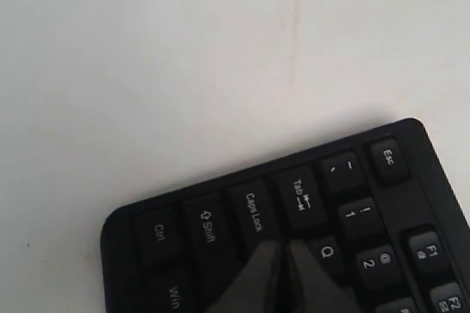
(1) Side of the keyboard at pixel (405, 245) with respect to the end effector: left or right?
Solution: right
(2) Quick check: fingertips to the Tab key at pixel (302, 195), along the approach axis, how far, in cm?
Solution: approximately 5.2 cm
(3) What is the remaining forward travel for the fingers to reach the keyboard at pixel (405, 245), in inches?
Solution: approximately 1.5 in
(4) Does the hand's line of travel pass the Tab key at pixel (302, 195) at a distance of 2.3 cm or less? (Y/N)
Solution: Y
